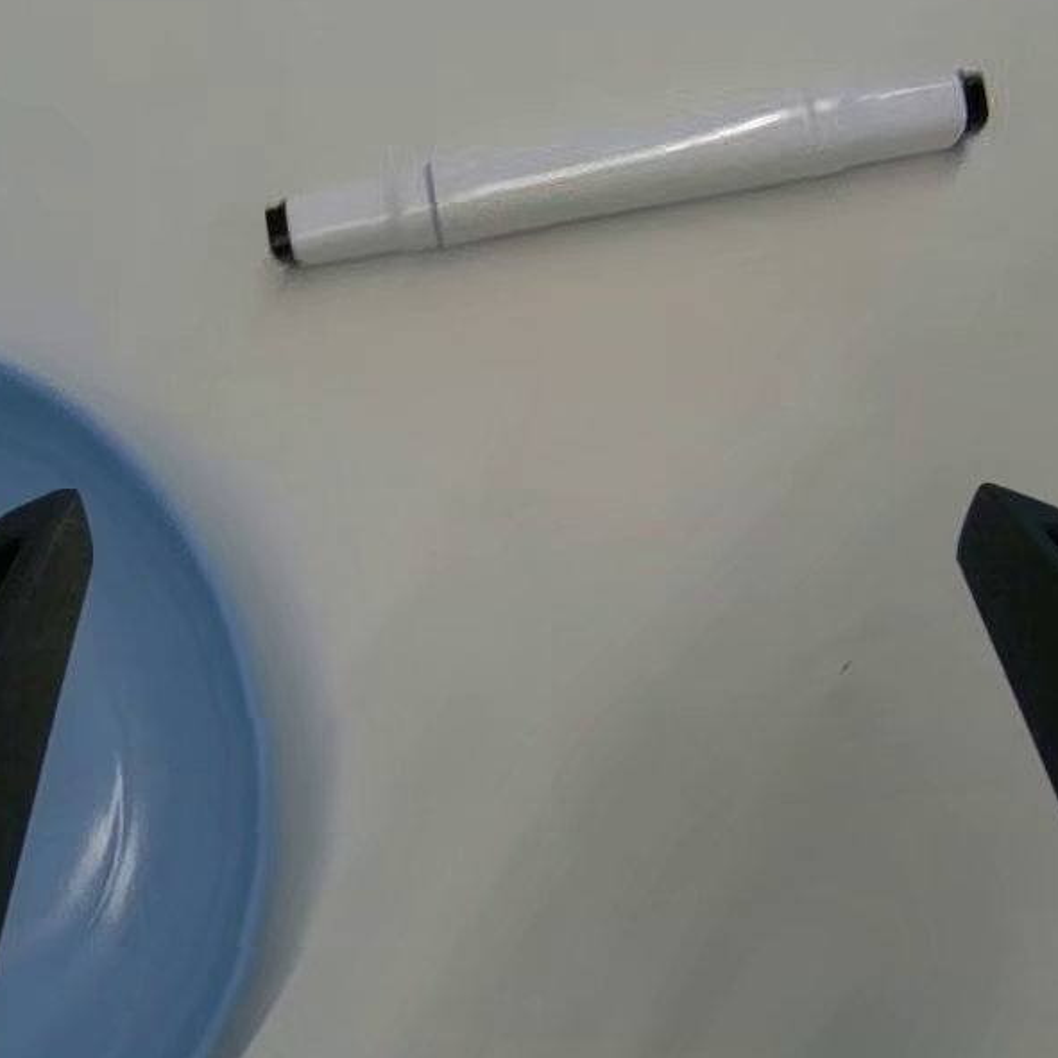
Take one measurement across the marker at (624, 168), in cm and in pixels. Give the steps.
Actual span ≈ 14.9 cm
Edges: (269, 235), (987, 101)
Span in the image = √((987 - 269)² + (235 - 101)²) = 730 px
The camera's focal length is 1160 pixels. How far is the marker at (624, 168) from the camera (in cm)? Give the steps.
Depth = focal length · actual span / span in the image = 1160 · 14.9 / 730 = 23.7 cm
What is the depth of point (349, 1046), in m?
0.244
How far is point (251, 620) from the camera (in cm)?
25.3
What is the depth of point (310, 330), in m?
0.256
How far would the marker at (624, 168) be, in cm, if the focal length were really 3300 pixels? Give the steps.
Depth = focal length · actual span / span in the image = 3300 · 14.9 / 730 = 67.4 cm
